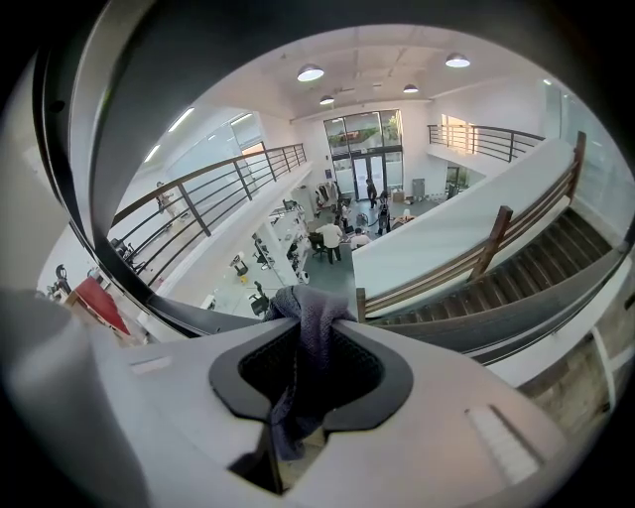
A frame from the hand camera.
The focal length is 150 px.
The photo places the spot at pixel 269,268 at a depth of 497 centimetres.
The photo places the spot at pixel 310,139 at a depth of 517 centimetres.
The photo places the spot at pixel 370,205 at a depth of 627 centimetres.
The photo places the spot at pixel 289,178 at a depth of 374 centimetres.
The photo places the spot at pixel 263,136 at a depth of 313 centimetres.
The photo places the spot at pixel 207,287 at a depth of 137 centimetres.
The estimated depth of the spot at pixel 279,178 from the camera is 361 centimetres.
